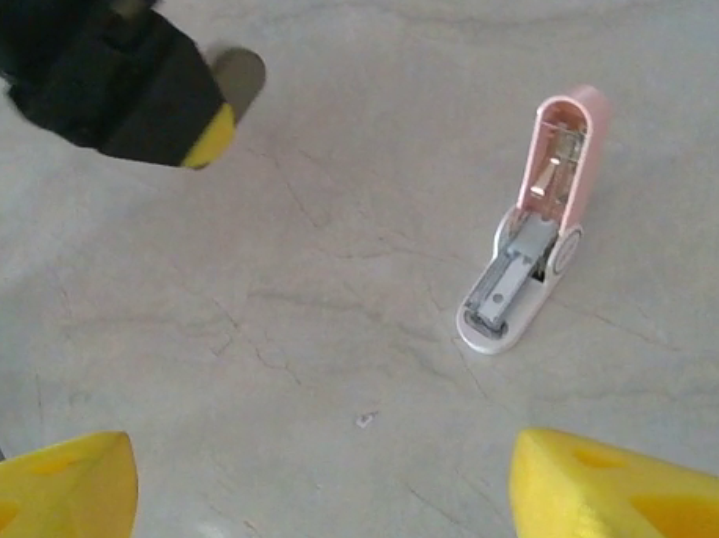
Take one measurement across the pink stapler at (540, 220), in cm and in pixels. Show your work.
True size ≈ 11.4 cm
Edge pixels: (488, 353), (593, 88)
Size in the image = √((593 - 488)² + (353 - 88)²) = 285 px
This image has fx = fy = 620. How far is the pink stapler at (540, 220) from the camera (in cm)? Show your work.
Distance = focal length · true size / size in the image = 620 · 11.4 / 285 = 24.8 cm
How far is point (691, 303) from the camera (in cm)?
24.0
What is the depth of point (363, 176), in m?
0.333
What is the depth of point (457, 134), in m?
0.320
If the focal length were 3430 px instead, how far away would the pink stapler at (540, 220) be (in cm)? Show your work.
Distance = focal length · true size / size in the image = 3430 · 11.4 / 285 = 137.2 cm
